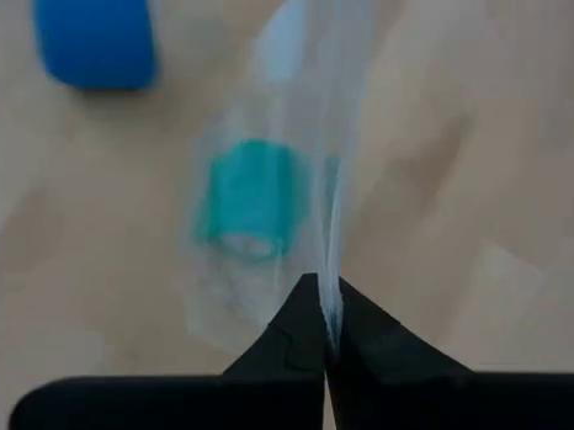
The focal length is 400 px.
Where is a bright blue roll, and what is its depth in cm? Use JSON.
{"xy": [94, 36], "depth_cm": 19.7}
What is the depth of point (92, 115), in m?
0.23
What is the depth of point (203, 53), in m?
0.25
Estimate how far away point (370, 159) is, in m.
0.26
